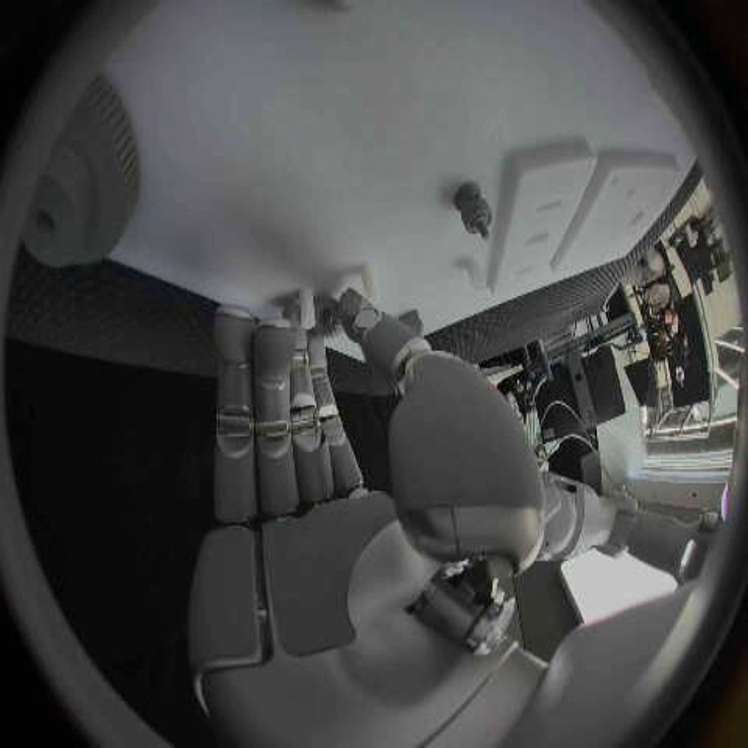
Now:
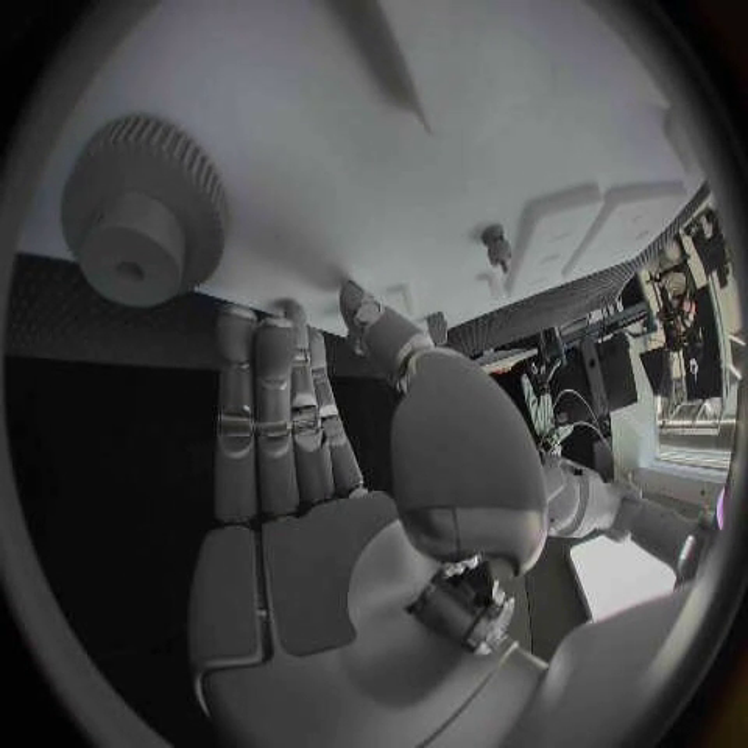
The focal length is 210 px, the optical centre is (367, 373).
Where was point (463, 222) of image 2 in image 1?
[428, 173]
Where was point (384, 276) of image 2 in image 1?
[336, 251]
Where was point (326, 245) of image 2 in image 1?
[257, 201]
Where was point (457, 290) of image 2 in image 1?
[431, 280]
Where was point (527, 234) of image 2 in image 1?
[510, 197]
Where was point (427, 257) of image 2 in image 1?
[388, 226]
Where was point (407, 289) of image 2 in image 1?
[367, 270]
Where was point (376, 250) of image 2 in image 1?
[320, 210]
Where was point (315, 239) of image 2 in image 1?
[242, 192]
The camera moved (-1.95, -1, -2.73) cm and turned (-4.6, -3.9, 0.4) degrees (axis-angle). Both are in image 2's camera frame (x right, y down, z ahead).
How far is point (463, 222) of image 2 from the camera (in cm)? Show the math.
Same point in image 1: (428, 173)
Lens distortion: too large to triangulate
Depth by eye: about 8.9 cm
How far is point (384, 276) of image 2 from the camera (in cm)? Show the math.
Same point in image 1: (336, 251)
Lens distortion: too large to triangulate
Depth by eye: about 12.4 cm
